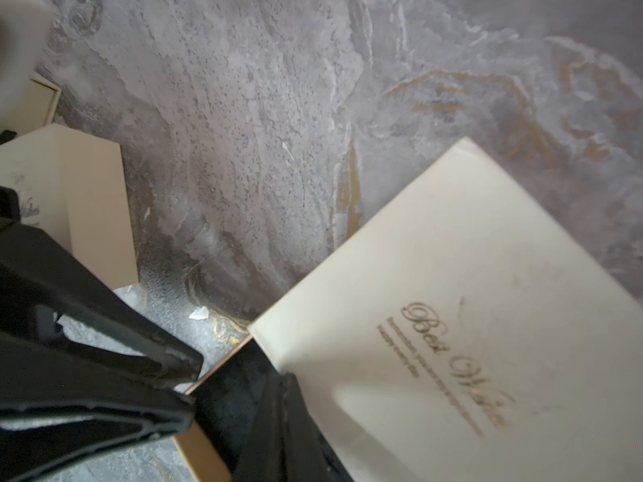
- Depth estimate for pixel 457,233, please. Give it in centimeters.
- 8.6 cm or so.
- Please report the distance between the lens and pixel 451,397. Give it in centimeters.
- The depth is 8.8 cm.
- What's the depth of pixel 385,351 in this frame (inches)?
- Its depth is about 3.6 in.
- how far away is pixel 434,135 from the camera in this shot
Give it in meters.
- The depth is 0.118 m.
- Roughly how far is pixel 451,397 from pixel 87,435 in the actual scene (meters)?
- Just about 0.114 m.
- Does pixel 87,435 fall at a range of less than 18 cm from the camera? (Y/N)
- Y
